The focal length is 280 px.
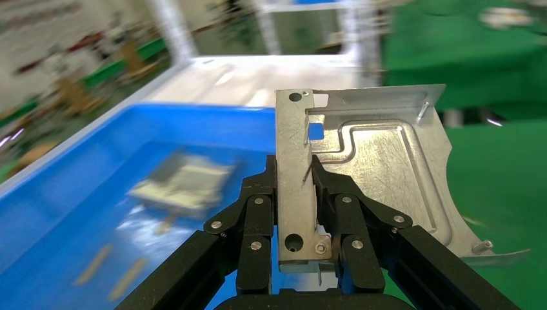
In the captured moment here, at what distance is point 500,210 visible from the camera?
0.526m

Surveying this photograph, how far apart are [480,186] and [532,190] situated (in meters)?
0.080

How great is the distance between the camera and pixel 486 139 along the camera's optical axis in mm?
677

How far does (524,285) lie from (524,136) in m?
0.390

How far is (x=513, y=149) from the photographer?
2.065 ft

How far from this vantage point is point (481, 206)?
1.785 feet

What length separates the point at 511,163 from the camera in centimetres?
60.2

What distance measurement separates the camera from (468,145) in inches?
26.77

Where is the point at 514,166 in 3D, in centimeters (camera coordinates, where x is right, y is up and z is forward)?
(51.2, -1.7, 59.2)

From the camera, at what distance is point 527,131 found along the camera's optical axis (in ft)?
2.159

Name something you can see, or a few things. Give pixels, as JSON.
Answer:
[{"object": "stamped plate", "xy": [381, 171]}]

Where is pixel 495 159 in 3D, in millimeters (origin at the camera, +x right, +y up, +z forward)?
(497, -2, 623)

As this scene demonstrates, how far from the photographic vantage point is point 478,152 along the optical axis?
653 millimetres

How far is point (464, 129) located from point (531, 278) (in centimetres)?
40.7
